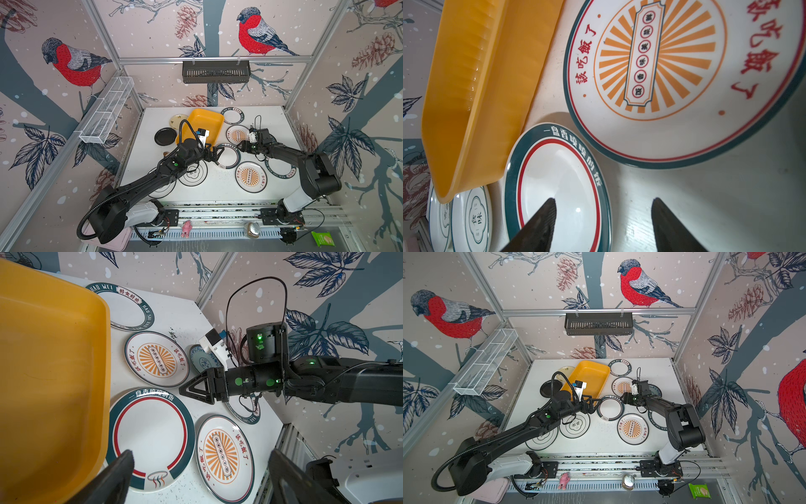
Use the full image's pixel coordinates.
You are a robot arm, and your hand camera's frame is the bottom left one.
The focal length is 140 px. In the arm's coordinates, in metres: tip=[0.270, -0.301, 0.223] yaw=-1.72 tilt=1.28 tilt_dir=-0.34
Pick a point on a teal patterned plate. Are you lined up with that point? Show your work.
Teal patterned plate: pixel (201, 360)
Spot straight below the gripper: (127, 492)
Gap right in the picture ≈ 0.135 m
Gap up in the picture ≈ 0.355 m
Picture right, in the arm's axes = (cos(yaw), sin(yaw)) = (cos(-1.72), sin(-1.72)) = (-0.149, -0.989)
Picture up, in the arm's axes = (-sin(yaw), cos(yaw)) = (0.989, -0.149)
Move = gap right * picture right + gap up * picture up = 0.135 * (-0.149, -0.989) + 0.355 * (0.989, -0.149) = (0.331, -0.186) m
Target = tip + move = (0.270, -0.301) + (0.331, -0.186) = (0.601, -0.487) m
Distance to move = sqrt(0.331^2 + (-0.186)^2) = 0.380 m
Lined up (within 0.02 m)? 0.380 >= 0.02, so no
